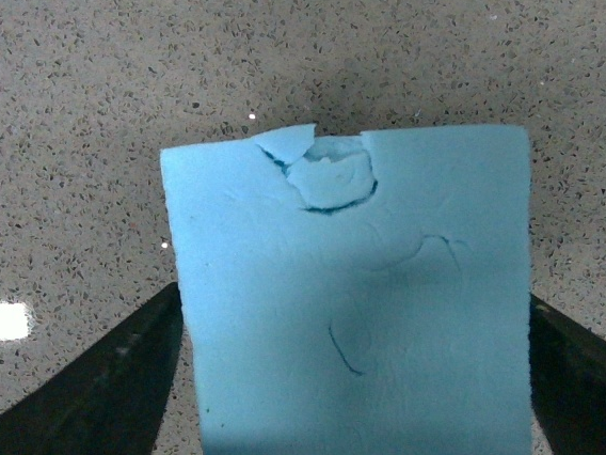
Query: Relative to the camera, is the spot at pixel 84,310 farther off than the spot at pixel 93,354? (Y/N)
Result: Y.
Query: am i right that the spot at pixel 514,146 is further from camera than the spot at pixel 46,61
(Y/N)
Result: N.
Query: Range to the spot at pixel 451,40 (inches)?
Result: 7.1
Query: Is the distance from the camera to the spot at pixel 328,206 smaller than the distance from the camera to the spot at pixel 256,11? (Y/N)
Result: Y.
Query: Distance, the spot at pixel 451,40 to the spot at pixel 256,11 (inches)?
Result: 3.3
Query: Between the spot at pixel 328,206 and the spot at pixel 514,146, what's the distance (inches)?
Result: 1.3
